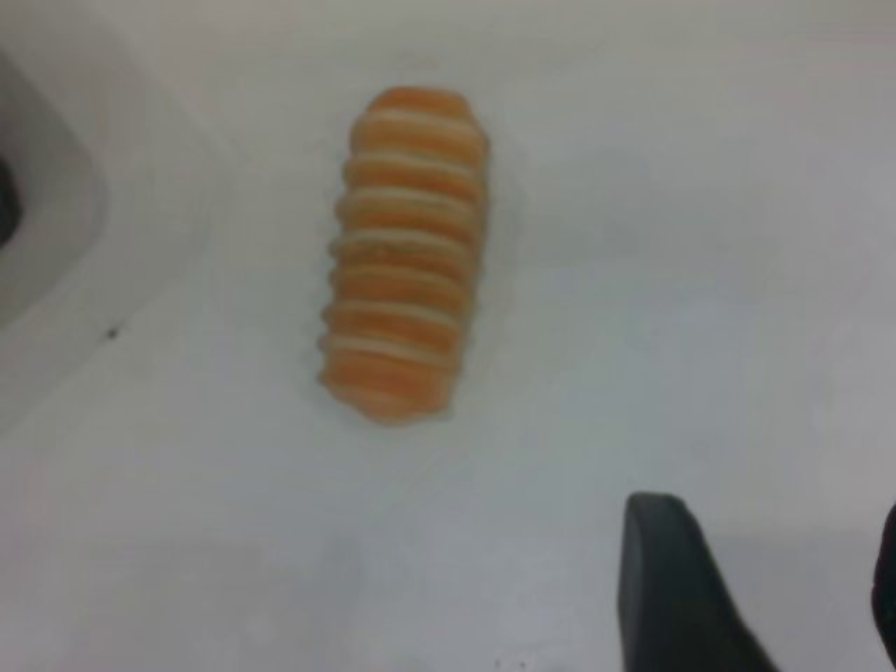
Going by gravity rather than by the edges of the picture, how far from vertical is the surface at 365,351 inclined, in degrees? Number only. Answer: 76
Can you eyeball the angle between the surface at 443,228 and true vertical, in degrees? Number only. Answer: 62
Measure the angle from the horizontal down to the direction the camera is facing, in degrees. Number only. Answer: 72
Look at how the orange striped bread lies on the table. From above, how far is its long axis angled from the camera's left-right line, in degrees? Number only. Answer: 84
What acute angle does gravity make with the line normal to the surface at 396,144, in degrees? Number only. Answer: 8
